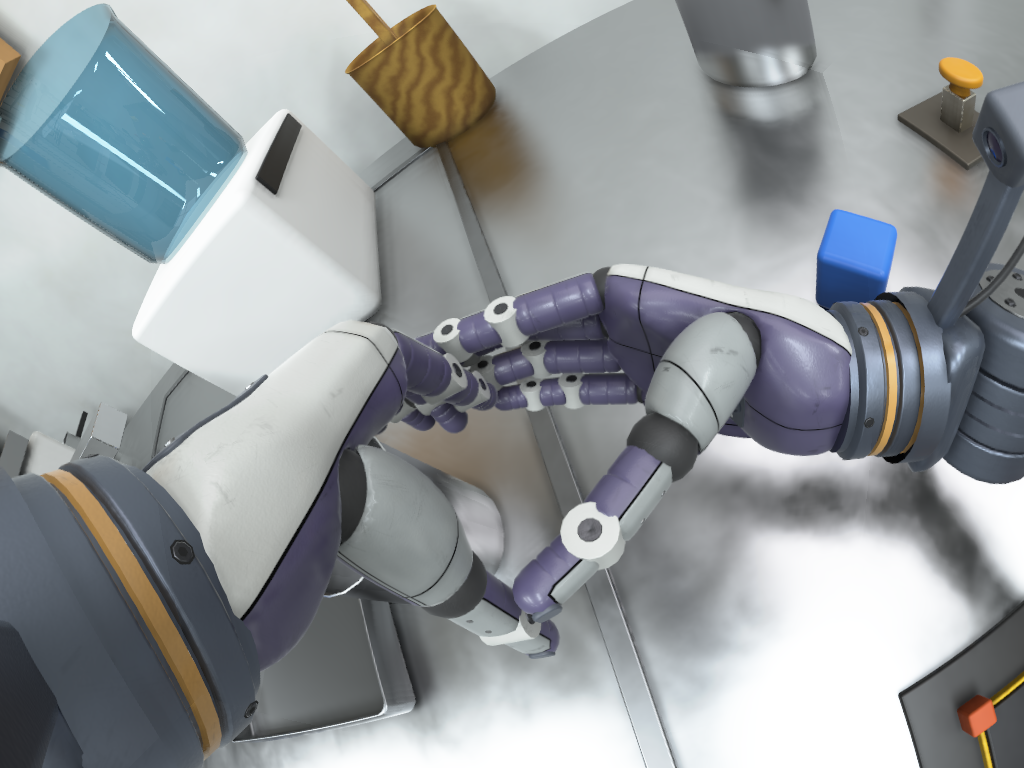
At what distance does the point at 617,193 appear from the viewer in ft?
1.339

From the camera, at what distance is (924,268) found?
22.7 cm

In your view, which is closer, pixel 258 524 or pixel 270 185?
pixel 258 524

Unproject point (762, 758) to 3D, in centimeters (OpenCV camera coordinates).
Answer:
(13.8, 20.7, 16.7)

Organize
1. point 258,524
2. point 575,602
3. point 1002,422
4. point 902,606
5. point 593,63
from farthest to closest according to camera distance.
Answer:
point 593,63, point 575,602, point 902,606, point 1002,422, point 258,524

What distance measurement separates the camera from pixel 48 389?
38.52 inches

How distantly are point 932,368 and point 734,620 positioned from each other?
178 millimetres

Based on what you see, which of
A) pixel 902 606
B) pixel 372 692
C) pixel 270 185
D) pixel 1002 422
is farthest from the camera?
pixel 270 185

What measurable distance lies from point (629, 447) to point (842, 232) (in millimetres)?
218

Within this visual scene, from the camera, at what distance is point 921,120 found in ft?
0.824

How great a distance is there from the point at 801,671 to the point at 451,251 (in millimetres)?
496

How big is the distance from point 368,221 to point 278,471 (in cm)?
59.3

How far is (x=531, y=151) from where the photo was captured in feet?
1.693

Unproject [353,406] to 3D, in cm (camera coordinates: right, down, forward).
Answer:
(-3.7, 0.5, 10.3)

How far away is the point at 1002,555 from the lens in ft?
0.453

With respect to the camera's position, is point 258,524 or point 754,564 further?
point 754,564

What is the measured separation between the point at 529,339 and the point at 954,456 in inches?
7.89

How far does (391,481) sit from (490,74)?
3.104 feet

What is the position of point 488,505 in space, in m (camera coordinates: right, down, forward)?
(-0.017, 0.087, 0.320)

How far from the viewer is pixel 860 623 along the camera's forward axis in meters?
0.176

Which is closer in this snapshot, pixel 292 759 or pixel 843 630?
pixel 843 630

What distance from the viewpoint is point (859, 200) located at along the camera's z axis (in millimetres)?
273

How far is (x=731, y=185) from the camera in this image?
34.4cm
